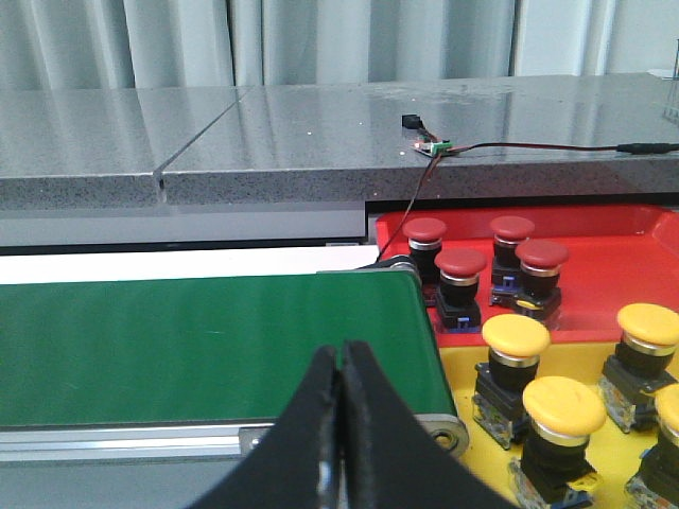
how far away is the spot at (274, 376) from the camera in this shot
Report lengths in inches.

11.5 inches

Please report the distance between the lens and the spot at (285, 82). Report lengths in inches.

45.4 inches

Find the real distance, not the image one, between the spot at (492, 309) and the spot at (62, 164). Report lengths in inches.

19.4 inches

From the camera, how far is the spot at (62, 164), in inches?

23.5 inches

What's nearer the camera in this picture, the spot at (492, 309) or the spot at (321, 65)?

The spot at (492, 309)

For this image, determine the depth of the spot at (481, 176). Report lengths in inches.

21.9 inches

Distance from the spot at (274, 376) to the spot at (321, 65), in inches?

39.0 inches

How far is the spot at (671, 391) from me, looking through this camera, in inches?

10.2 inches

